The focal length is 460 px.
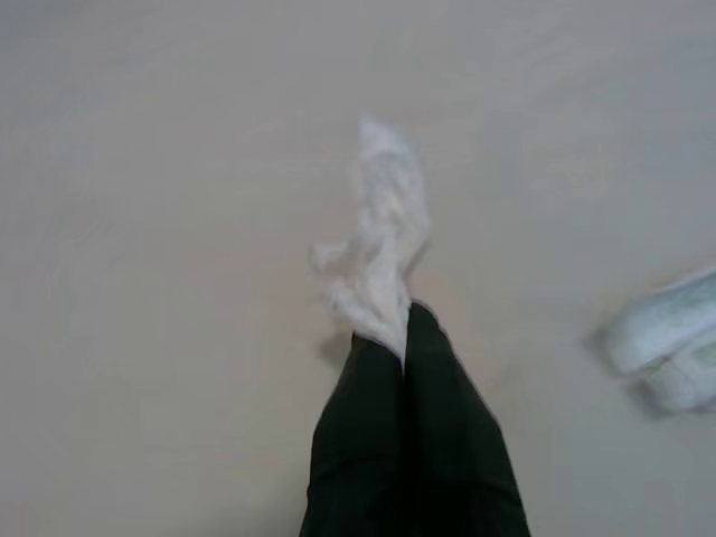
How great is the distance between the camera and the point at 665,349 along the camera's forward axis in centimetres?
11.9

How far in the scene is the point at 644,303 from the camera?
0.127 metres

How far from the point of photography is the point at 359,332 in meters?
0.080

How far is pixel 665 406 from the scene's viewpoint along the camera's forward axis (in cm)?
11.2

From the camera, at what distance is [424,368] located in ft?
0.233

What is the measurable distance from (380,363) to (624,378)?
0.265ft

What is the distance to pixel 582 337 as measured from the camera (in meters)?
0.126

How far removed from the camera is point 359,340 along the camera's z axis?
80 millimetres

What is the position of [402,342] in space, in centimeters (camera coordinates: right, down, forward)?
(0.7, 1.3, 7.7)

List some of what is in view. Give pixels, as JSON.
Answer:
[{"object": "crumpled white tissue", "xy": [379, 245]}]

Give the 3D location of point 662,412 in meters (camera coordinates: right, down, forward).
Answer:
(0.074, 0.036, 0.111)

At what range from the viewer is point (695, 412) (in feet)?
0.363
